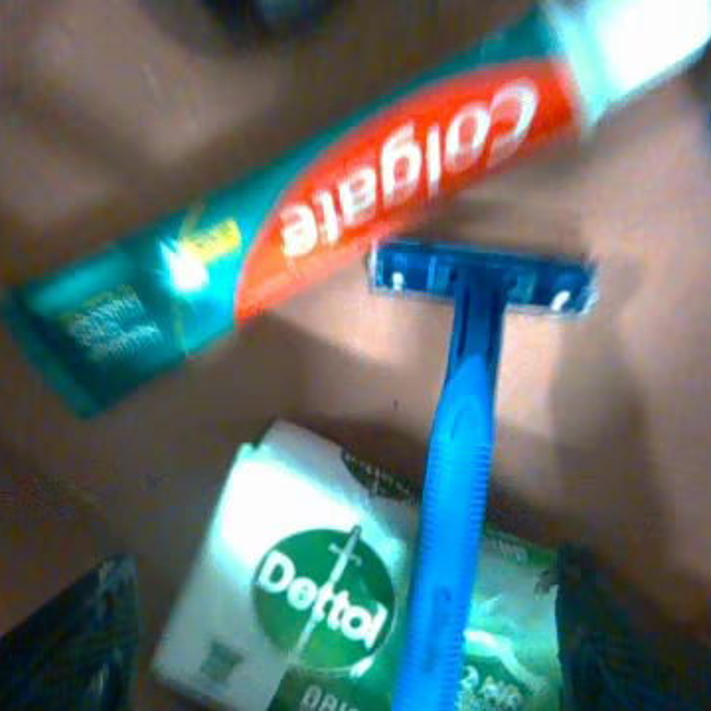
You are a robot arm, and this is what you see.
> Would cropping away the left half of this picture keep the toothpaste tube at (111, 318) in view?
no
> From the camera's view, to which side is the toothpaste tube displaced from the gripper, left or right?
left
